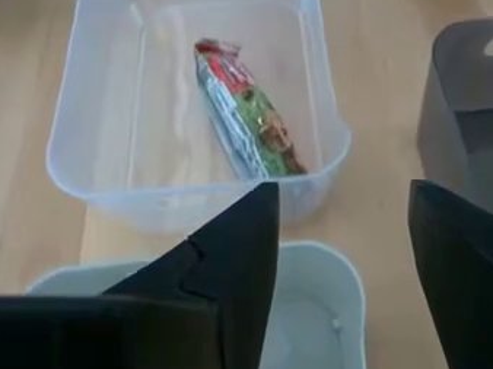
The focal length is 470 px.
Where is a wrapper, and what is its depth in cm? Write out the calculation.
Position in the image: (247, 120)
Opposite edges: (215, 124), (267, 100)
Size in pixels = sqrt((267 - 215)^2 + (124 - 100)^2) = 57 px
Physical size ≈ 3.6 cm
Depth = focal length * physical size / size in pixels = 470 * 3.6 / 57 = 29.7 cm
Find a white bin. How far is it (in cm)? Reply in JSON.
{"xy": [315, 336], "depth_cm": 24.5}
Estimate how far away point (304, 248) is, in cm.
19.2
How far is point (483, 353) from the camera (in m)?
0.075
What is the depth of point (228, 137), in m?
0.291
